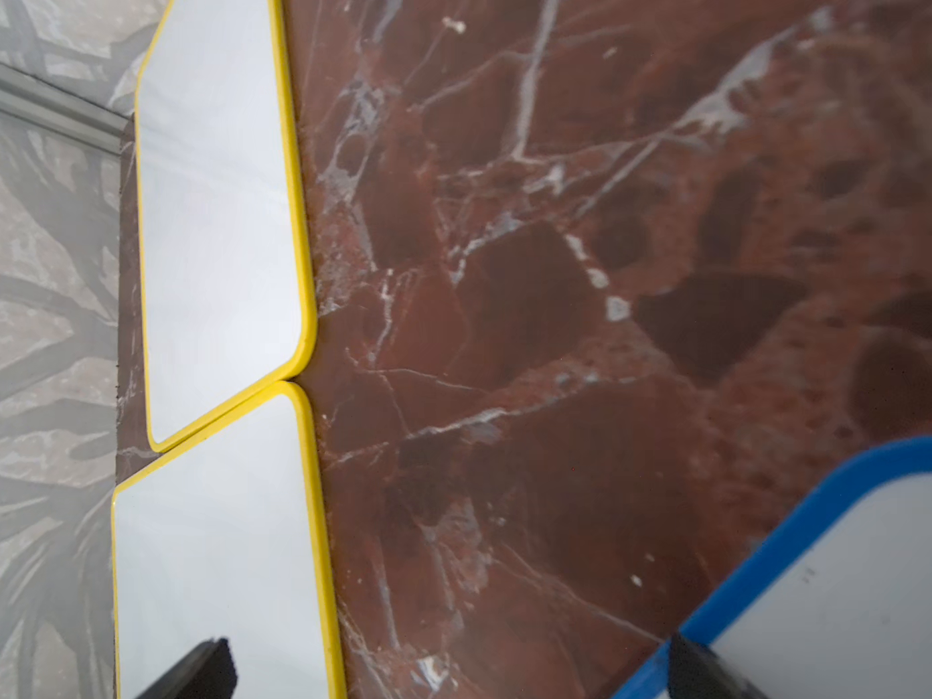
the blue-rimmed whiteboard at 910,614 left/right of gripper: Right
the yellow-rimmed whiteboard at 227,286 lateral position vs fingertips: Left by 12.3 cm
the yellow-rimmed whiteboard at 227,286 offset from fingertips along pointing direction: 18.7 cm
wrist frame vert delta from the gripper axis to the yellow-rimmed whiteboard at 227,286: Up by 3.1 cm
